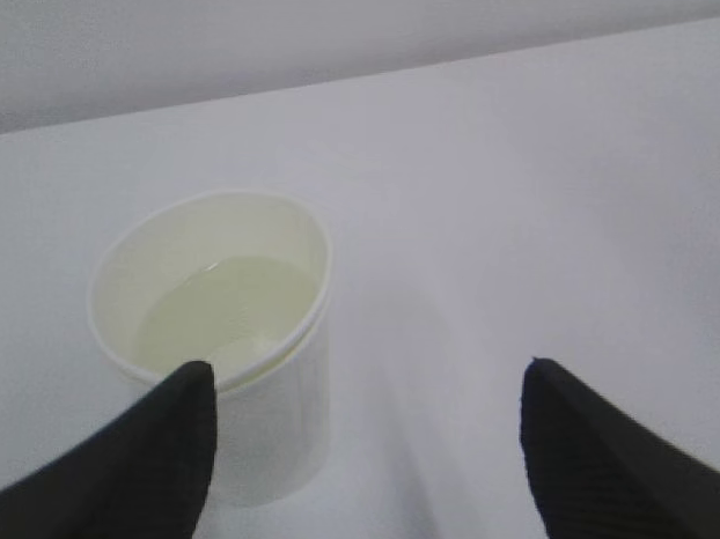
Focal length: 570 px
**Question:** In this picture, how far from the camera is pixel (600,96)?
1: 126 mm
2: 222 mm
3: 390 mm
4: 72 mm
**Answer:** 3

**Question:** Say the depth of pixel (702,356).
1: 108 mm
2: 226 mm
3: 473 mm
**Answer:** 2

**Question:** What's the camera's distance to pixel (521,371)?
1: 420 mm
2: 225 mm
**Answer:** 2

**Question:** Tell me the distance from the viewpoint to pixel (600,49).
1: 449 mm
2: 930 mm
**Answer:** 1

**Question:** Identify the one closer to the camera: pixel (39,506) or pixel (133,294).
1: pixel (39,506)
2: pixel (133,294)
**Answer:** 1

